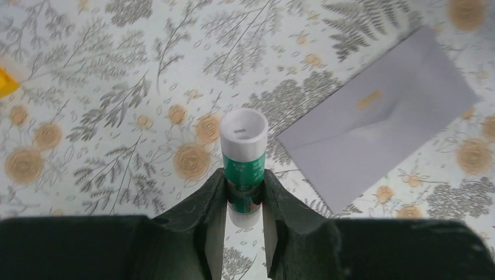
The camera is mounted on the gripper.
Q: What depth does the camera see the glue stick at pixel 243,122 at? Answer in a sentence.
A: From the viewpoint of this photo, the glue stick at pixel 243,122 is 9.8 centimetres away.
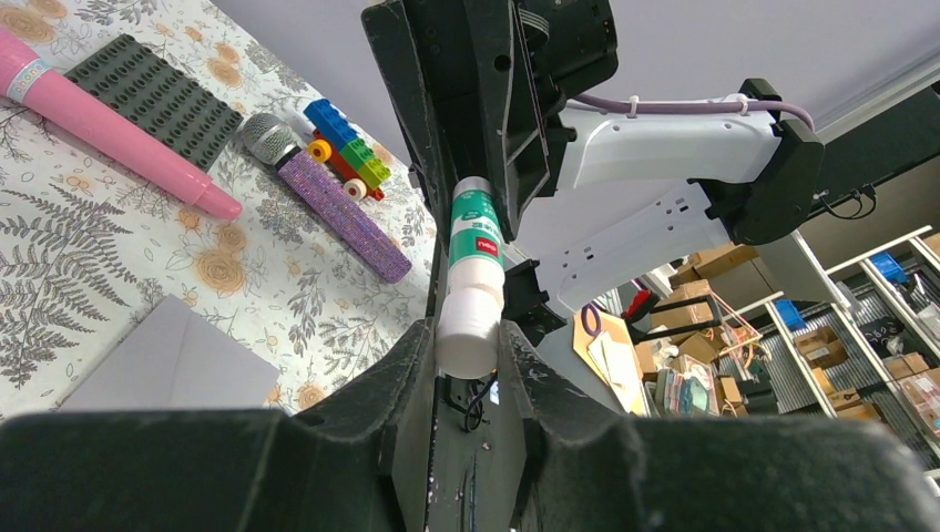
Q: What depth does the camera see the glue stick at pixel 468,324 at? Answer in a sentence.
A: From the viewpoint of this photo, the glue stick at pixel 468,324 is 13.6 centimetres away.
